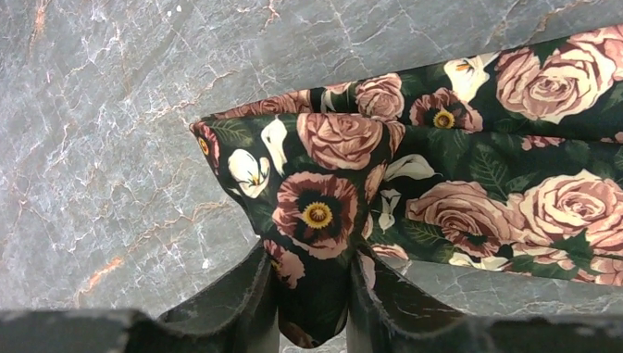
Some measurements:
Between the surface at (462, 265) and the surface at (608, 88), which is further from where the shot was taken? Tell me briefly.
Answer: the surface at (462, 265)
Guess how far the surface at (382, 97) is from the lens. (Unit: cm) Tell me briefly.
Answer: Looks like 14.3 centimetres.
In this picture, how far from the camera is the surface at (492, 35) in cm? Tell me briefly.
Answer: Approximately 12.7 centimetres.
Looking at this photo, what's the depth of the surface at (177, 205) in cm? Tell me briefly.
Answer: 22.3 centimetres or so.
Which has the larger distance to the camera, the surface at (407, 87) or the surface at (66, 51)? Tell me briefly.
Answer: The surface at (66, 51) is farther.
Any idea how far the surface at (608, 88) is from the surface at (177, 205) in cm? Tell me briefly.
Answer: Approximately 19.8 centimetres.
